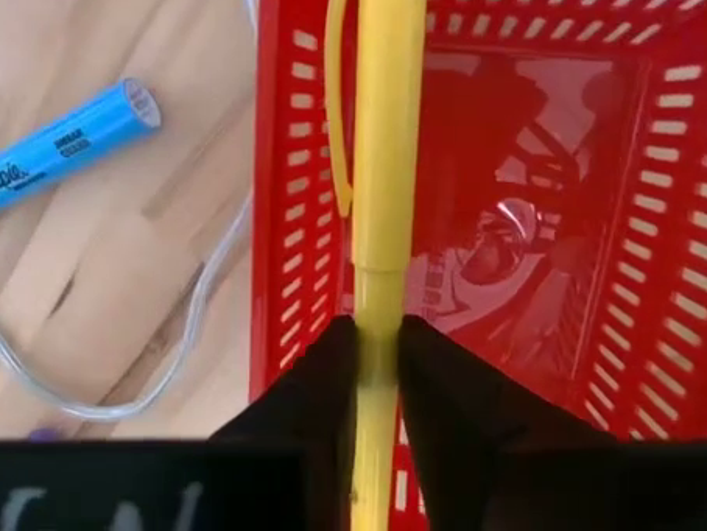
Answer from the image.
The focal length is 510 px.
A crop window is centered on the yellow marker at (383, 158). To re-center it on the blue marker at (16, 165), which way should it slide, right or left?
Answer:
left
To look directly at the blue marker at (16, 165), should a person facing the camera head-on turn left or right?
Answer:
right
